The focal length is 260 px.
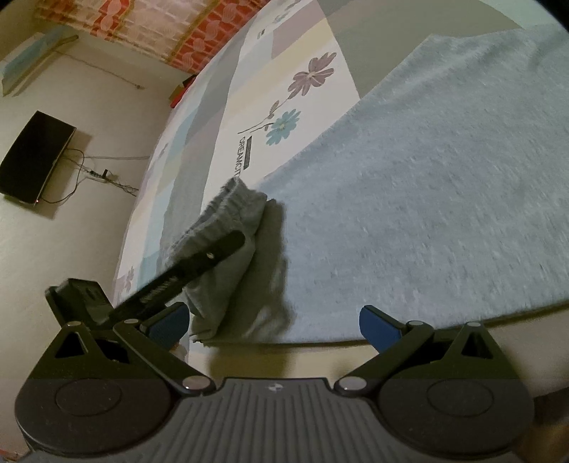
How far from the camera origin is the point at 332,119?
11.93 inches

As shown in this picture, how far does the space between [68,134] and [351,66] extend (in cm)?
207.1

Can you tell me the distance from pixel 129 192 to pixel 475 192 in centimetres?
210.8

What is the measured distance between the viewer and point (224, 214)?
0.865 ft

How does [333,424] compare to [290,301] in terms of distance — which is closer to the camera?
[333,424]

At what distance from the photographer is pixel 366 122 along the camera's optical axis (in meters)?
0.248

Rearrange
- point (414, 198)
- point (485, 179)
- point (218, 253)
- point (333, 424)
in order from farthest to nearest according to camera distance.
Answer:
point (218, 253) → point (414, 198) → point (485, 179) → point (333, 424)

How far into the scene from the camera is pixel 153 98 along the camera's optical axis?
2.167 meters

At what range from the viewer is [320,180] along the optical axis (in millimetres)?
275

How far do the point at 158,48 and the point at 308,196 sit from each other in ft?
8.905

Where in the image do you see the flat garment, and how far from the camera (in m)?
(426, 196), 0.181 m

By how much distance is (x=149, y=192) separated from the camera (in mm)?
993

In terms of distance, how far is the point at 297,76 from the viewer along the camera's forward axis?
1.333ft

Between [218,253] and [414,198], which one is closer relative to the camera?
[414,198]

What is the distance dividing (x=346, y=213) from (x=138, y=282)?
702 millimetres

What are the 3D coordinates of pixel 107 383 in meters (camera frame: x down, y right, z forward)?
(0.032, -0.039, 0.046)

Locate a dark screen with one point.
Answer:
[36, 156]

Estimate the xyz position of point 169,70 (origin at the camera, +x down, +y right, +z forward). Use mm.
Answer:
(-1797, -1103, 2154)

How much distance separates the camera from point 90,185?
1.561m
